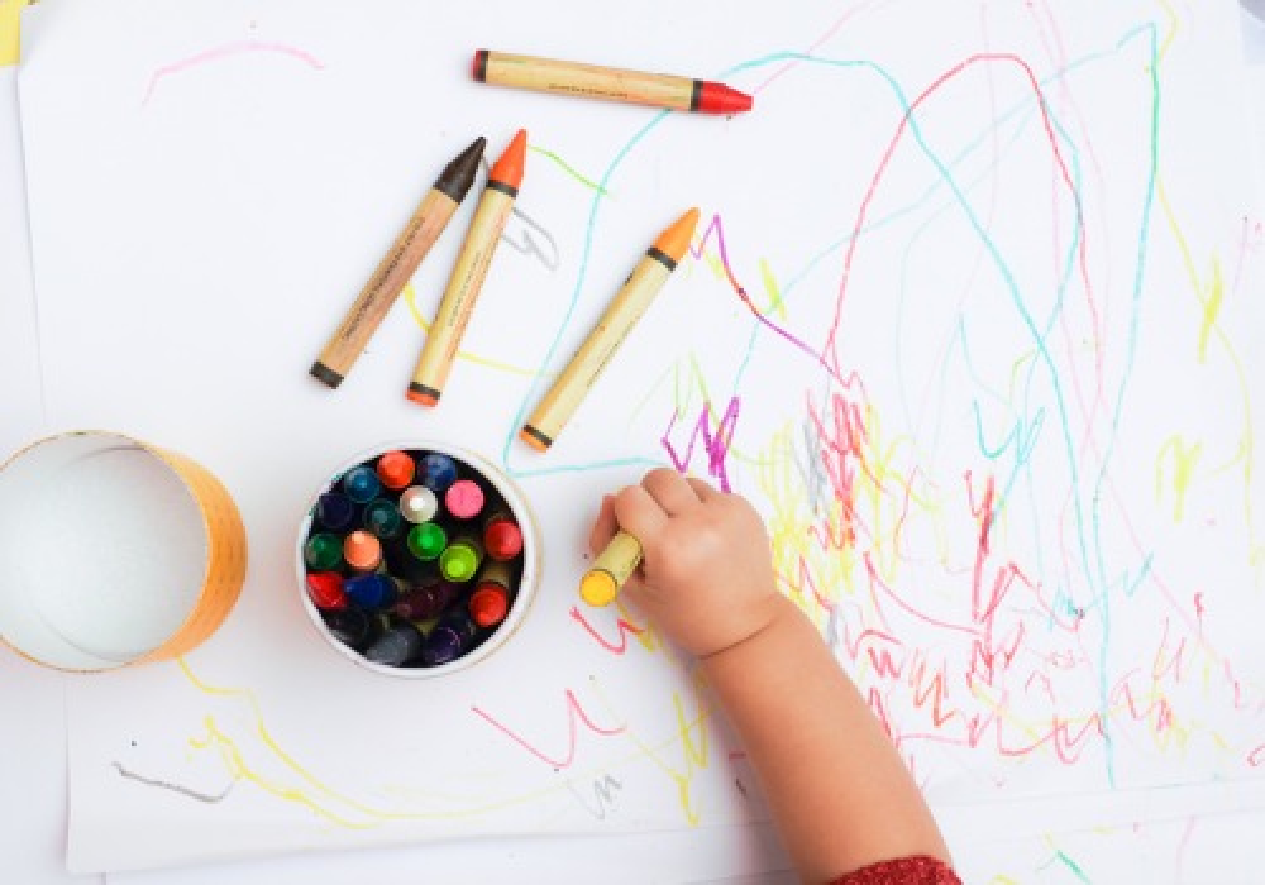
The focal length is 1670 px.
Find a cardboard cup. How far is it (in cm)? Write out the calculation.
Position in the image: (524, 555)
Opposite edges: (297, 565), (540, 555)
Size in the image = √((540 − 297)² + (565 − 555)²) = 243 px
Actual size ≈ 7.1 cm
Depth = focal length × actual size / size in the image = 1670 × 7.1 / 243 = 48.8 cm
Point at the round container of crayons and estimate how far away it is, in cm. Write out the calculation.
Position in the image: (418, 560)
Opposite edges: (299, 567), (537, 552)
Size in the image = √((537 − 299)² + (567 − 552)²) = 238 px
Actual size ≈ 7.0 cm
Depth = focal length × actual size / size in the image = 1670 × 7.0 / 238 = 49.1 cm
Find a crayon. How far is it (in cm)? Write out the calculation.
Position in the image: (469, 274)
Opposite edges: (421, 403), (522, 130)
Size in the image = √((522 − 421)² + (403 − 130)²) = 291 px
Actual size ≈ 9.4 cm
Depth = focal length × actual size / size in the image = 1670 × 9.4 / 291 = 53.9 cm
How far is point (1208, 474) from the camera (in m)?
0.590
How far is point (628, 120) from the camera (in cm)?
55.7
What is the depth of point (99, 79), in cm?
53.2
